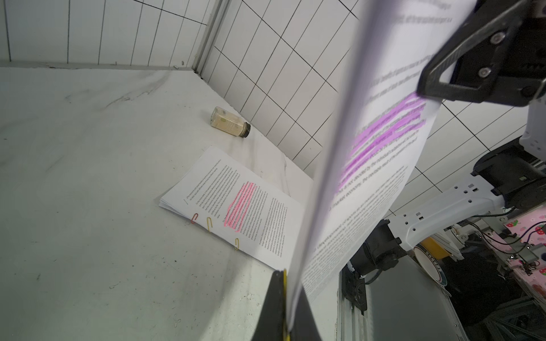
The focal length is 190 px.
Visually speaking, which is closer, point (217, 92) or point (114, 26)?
point (114, 26)

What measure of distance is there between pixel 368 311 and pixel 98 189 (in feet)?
1.875

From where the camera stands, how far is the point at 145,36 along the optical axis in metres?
0.487

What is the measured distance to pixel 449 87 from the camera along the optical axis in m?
0.130

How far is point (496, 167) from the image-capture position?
1.176 feet

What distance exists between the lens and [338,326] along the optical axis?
0.372 m

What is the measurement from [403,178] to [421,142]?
0.115 ft

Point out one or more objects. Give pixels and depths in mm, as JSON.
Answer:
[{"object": "pink-banded document", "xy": [260, 218], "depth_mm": 425}]

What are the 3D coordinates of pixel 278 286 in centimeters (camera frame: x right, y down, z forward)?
(-0.2, 4.6, 8.2)

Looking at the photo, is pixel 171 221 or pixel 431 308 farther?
pixel 431 308

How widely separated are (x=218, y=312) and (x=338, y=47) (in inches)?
25.68

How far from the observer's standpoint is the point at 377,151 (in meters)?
0.114

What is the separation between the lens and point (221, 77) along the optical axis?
698 mm

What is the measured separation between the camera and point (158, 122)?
418 millimetres

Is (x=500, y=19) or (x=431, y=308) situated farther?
(x=431, y=308)

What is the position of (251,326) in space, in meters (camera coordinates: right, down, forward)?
(-0.047, 0.213, 0.281)

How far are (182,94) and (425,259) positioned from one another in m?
1.067

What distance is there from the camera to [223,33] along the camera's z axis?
63.9 cm
